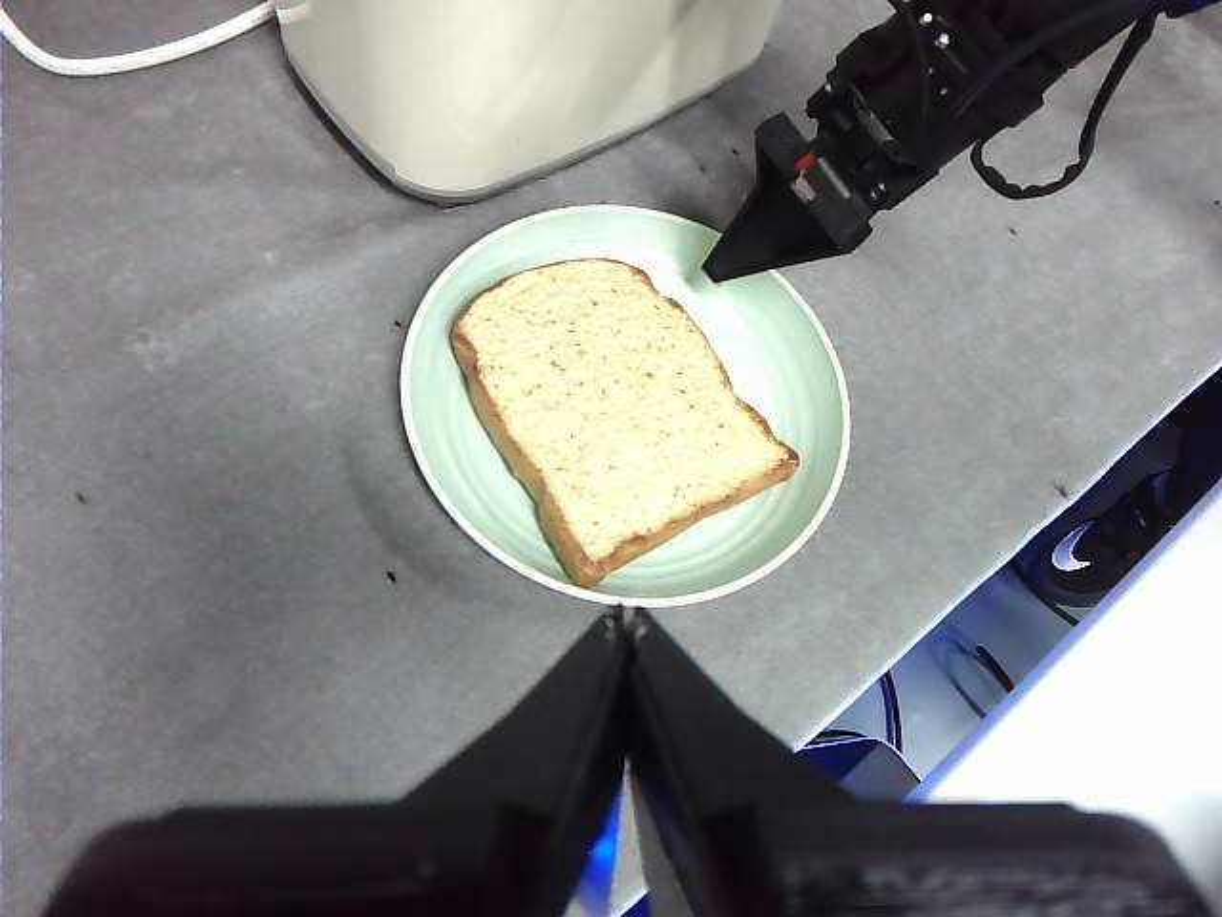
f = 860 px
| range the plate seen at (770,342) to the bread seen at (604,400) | 93mm |
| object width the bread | 109mm |
